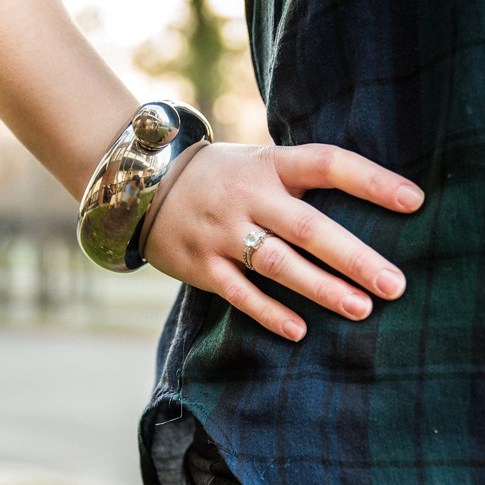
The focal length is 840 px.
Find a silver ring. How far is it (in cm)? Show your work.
Location: (253, 245)
Endpoints: (244, 263), (264, 229)
Size in pixels = sqrt((264 - 244)^2 + (263 - 229)^2) = 39 px
True size: about 1.6 cm
Depth = focal length * true size / size in pixels = 840 * 1.6 / 39 = 34.5 cm
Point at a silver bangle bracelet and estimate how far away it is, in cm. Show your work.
Location: (136, 182)
Endpoints: (93, 261), (182, 103)
Size in pixels = sqrt((182 - 93)^2 + (261 - 103)^2) = 181 px
True size: about 7.8 cm
Depth = focal length * true size / size in pixels = 840 * 7.8 / 181 = 36.2 cm
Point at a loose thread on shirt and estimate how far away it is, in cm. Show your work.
Location: (179, 385)
Endpoints: (170, 422), (186, 330)
Size in pixels = sqrt((186 - 170)^2 + (422 - 330)^2) = 93 px
True size: about 4.0 cm
Depth = focal length * true size / size in pixels = 840 * 4.0 / 93 = 36.1 cm
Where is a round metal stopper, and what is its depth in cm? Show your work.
Location: (156, 125)
Endpoints: (139, 143), (172, 106)
Size in pixels = sqrt((172 - 139)^2 + (143 - 106)^2) = 50 px
True size: about 2.1 cm
Depth = focal length * true size / size in pixels = 840 * 2.1 / 50 = 35.3 cm
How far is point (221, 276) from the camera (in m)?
0.355
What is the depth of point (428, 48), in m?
0.313
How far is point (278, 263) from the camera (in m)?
0.335
